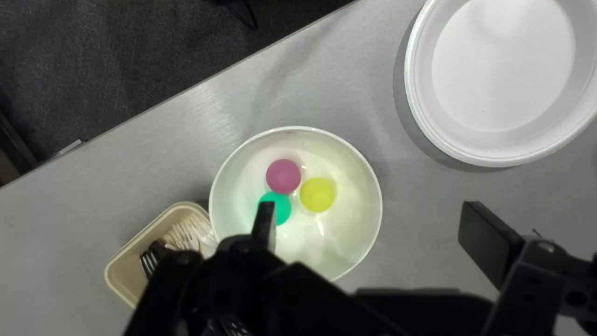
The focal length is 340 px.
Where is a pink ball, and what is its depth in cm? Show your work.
Location: (282, 175)
Edges: (266, 176), (301, 176)
Size in pixels = 301 - 266 = 35 px
True size ≈ 3.8 cm
Depth = focal length · true size / size in pixels = 340 · 3.8 / 35 = 36.9 cm
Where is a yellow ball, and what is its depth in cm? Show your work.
Location: (315, 189)
Edges: (300, 195), (334, 195)
Size in pixels = 334 - 300 = 34 px
True size ≈ 3.8 cm
Depth = focal length · true size / size in pixels = 340 · 3.8 / 34 = 38.0 cm
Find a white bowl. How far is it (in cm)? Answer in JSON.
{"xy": [326, 239], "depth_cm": 41.3}
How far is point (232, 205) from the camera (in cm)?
38.6
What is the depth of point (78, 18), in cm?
110.6
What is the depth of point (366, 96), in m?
0.395
